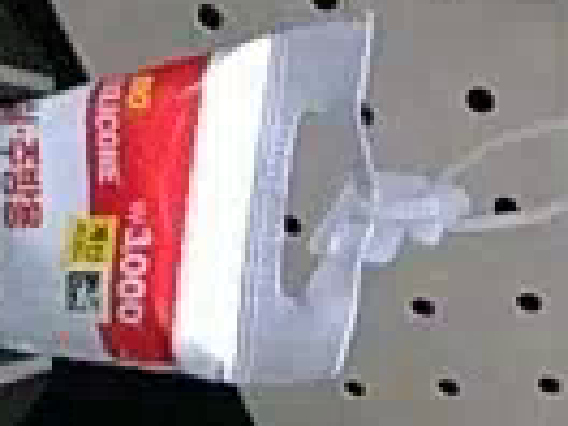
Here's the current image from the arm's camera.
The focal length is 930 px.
Between pixel (58, 389) and the tube at pixel (139, 221), the more distant from the lens is pixel (58, 389).
In this image, the depth of pixel (273, 398) is roughly 29.0 centimeters.
Looking through the camera, pixel (204, 122) is about 13.4 centimeters away.
